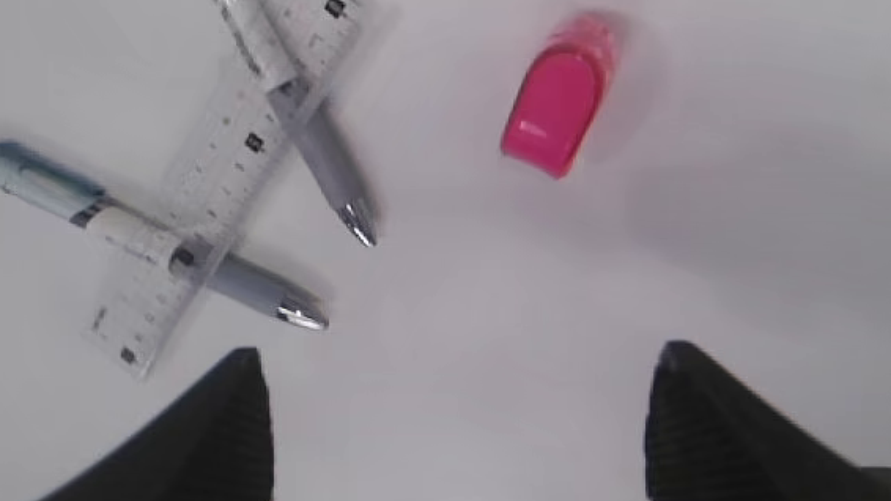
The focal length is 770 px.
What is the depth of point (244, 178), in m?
0.243
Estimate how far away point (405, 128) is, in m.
0.232
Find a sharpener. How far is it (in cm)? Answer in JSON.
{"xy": [556, 114], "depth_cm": 18.2}
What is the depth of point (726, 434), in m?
0.090
